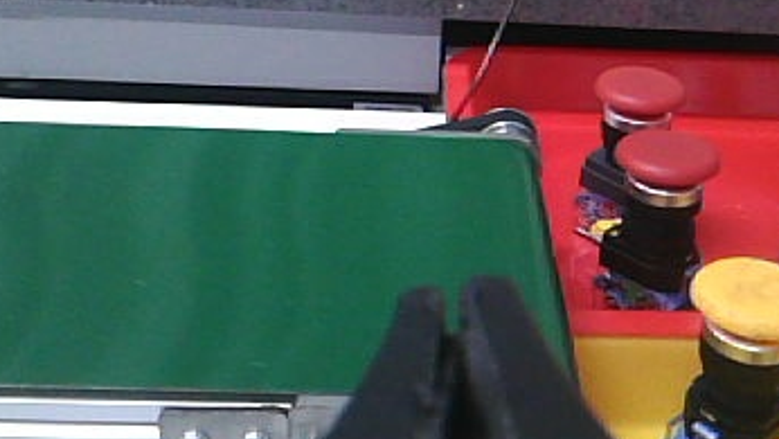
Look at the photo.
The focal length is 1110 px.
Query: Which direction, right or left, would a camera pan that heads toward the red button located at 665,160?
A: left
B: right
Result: B: right
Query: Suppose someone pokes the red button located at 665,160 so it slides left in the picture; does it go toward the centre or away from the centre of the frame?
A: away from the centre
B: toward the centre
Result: B: toward the centre
